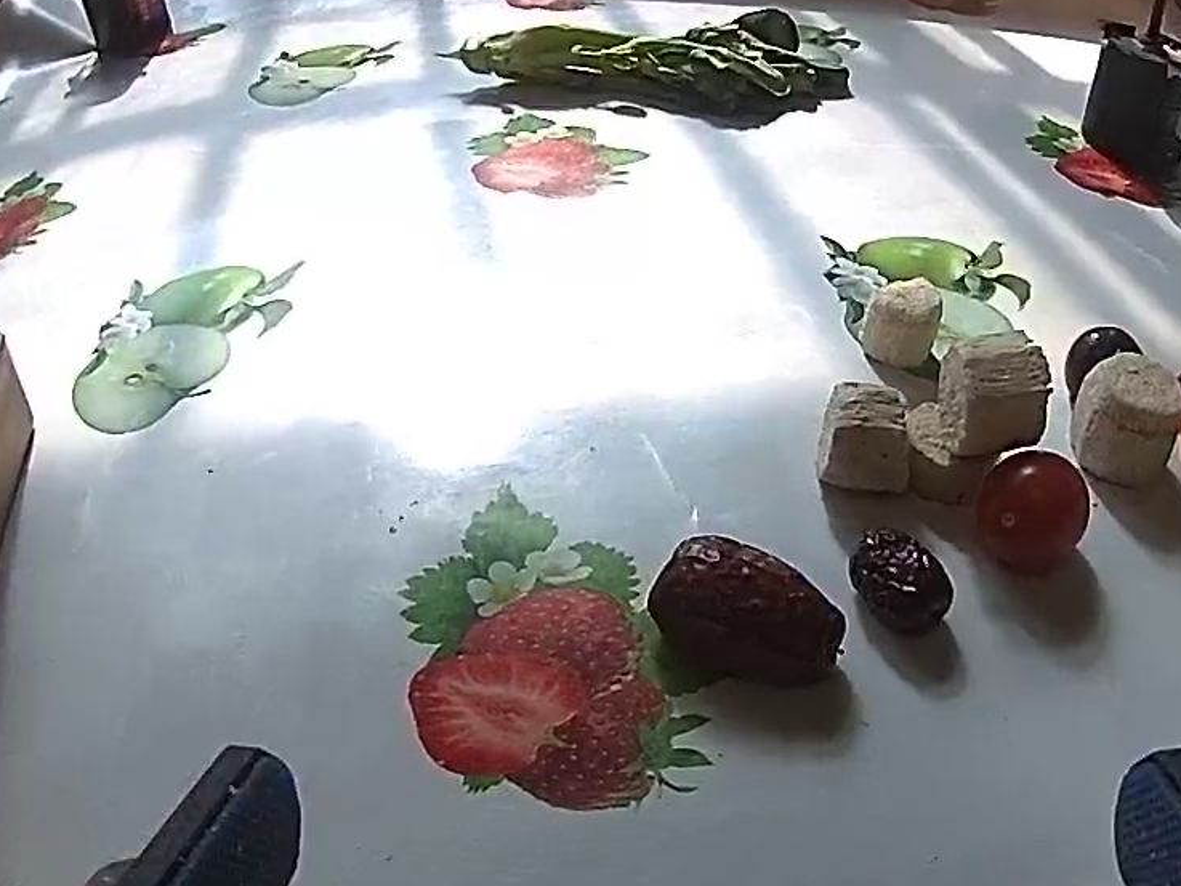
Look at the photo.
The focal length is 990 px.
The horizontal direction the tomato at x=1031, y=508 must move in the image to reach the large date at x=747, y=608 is left.
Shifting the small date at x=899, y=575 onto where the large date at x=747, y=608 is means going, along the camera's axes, 0.036 m to the left, 0.005 m down and 0.016 m back.
